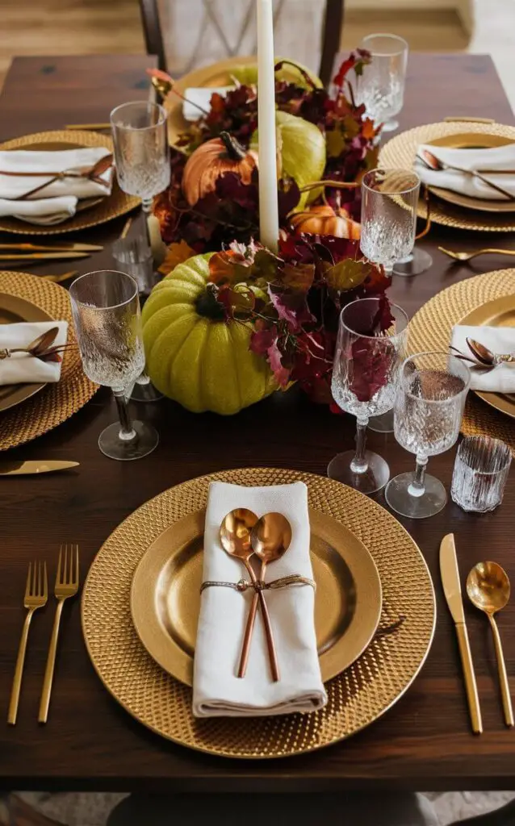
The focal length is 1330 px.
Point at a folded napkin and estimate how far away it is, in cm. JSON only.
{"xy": [236, 612], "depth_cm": 121.8}
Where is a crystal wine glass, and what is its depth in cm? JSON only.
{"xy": [366, 385], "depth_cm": 128.7}
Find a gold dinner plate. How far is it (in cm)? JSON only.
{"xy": [182, 584], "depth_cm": 126.8}
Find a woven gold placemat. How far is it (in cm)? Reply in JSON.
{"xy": [342, 690], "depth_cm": 117.3}
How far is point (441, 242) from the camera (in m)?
1.72
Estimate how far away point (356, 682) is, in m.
1.18
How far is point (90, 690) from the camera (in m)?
1.20
